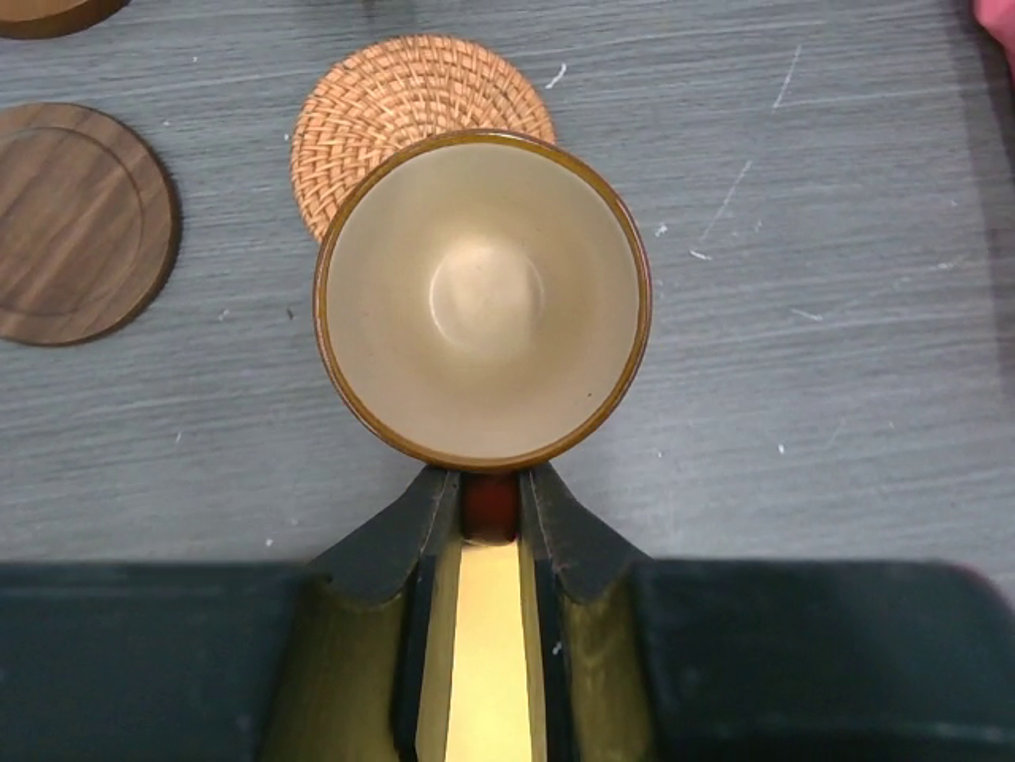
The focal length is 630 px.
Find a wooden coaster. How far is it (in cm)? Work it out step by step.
Pixel: (89, 210)
Opposite edges: (90, 110), (90, 338)
Size in pixels = 338 - 110 = 228 px
Physical size ≈ 8.4 cm
Distance = focal length · physical size / size in pixels = 630 · 8.4 / 228 = 23.2 cm
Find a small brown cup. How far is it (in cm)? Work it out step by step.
Pixel: (484, 284)
Opposite edges: (482, 130), (482, 470)
Size in pixels = 470 - 130 = 340 px
Physical size ≈ 6.5 cm
Distance = focal length · physical size / size in pixels = 630 · 6.5 / 340 = 12.0 cm
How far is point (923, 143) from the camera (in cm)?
24.7
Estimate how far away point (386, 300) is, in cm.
12.1
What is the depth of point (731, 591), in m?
0.034
